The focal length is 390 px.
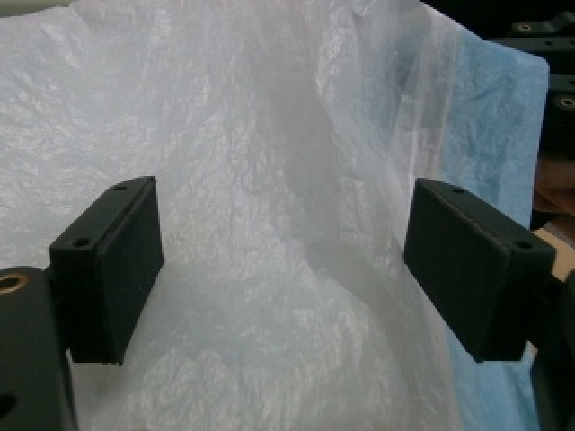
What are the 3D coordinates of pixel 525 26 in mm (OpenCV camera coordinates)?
(113, -90, 192)

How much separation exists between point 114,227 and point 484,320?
0.080 m

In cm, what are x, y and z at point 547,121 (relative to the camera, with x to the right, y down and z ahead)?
(10.0, -3.6, 15.6)

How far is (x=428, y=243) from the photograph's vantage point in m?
0.102

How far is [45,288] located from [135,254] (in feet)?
0.086

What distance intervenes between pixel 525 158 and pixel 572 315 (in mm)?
103

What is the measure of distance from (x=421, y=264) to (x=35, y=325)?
8.9 centimetres

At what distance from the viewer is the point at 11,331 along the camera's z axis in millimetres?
59

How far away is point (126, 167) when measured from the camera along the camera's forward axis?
17.2 centimetres

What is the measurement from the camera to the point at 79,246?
72 millimetres

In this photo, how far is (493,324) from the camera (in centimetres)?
8.0

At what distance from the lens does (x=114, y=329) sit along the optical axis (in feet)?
0.262

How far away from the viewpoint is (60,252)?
0.071 m

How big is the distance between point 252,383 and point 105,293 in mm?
54

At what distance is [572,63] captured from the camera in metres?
0.175

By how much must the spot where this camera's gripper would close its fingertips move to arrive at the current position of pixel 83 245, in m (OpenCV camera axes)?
(-0.038, 0.011, -0.032)

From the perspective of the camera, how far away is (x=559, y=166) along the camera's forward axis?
0.174 m

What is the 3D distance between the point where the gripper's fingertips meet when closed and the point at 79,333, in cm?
5.8

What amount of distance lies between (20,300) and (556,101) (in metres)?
0.182

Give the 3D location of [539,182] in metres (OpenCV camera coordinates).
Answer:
(0.114, -0.015, 0.183)
